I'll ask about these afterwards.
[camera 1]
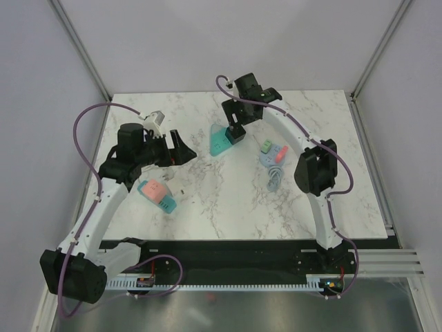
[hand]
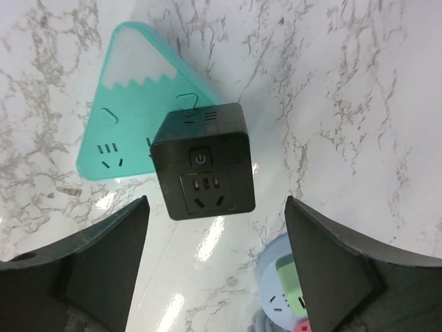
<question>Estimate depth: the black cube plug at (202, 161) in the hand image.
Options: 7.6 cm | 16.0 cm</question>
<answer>16.0 cm</answer>
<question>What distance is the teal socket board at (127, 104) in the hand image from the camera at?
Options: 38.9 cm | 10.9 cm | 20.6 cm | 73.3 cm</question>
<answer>20.6 cm</answer>
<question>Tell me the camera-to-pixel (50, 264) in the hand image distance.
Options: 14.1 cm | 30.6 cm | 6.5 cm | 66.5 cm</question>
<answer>6.5 cm</answer>
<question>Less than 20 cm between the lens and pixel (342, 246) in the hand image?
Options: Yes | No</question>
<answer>Yes</answer>
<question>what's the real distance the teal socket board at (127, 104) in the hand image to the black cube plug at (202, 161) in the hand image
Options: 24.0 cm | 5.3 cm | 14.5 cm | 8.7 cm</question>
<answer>8.7 cm</answer>
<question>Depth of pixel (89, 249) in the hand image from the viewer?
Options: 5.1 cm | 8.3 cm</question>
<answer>8.3 cm</answer>
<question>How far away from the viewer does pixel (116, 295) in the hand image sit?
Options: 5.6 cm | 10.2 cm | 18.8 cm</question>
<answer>10.2 cm</answer>
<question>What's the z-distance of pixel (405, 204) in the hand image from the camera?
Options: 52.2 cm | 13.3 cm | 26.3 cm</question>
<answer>26.3 cm</answer>
